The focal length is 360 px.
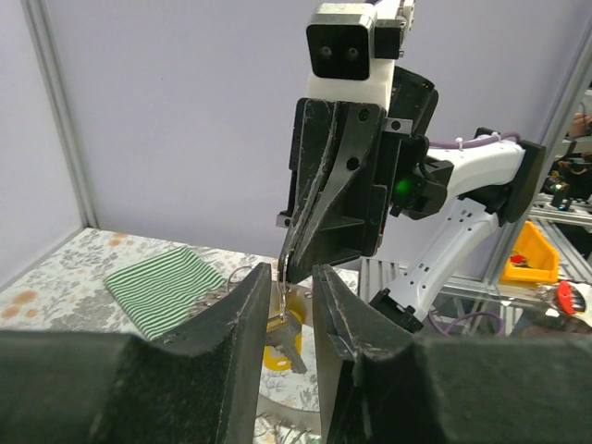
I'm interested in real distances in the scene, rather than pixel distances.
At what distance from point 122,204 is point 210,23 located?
1.669 feet

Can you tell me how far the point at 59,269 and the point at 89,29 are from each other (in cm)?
51.3

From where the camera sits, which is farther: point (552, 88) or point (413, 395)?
point (552, 88)

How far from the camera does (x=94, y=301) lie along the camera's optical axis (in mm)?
707

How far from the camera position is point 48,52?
0.755 m

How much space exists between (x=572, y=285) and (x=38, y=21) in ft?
4.274

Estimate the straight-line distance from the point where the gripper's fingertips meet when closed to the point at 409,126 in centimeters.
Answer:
14.0

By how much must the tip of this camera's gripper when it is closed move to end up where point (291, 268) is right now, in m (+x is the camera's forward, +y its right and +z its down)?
(0.034, 0.001, 0.003)

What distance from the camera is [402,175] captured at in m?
0.347

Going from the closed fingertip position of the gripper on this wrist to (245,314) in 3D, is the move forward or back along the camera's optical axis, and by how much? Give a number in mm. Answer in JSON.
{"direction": "back", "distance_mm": 60}

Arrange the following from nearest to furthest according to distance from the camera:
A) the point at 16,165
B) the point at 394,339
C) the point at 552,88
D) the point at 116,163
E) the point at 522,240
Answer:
1. the point at 394,339
2. the point at 552,88
3. the point at 16,165
4. the point at 116,163
5. the point at 522,240

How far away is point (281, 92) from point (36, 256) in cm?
66.9

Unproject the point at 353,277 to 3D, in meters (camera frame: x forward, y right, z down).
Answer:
(0.834, 0.129, 0.116)

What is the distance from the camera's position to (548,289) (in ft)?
2.729

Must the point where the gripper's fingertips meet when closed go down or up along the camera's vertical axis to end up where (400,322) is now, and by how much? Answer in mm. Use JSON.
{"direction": "down", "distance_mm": 119}

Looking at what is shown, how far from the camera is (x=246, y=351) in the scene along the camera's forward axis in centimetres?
8.4

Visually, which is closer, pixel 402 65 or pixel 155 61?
pixel 402 65

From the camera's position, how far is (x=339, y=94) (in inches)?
9.76

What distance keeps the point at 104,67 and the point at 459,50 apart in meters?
0.722

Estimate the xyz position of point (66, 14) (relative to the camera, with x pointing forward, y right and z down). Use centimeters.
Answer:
(72.7, -47.5, -43.5)

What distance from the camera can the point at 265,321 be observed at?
0.423 ft

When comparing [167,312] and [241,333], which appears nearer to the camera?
[241,333]

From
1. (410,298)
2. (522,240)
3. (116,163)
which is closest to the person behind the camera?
(410,298)

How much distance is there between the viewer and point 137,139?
33.02 inches

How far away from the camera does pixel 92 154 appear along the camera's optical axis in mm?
879

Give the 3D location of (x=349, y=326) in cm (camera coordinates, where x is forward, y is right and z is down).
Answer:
(8.3, 1.2, 2.3)

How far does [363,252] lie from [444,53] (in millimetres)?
568
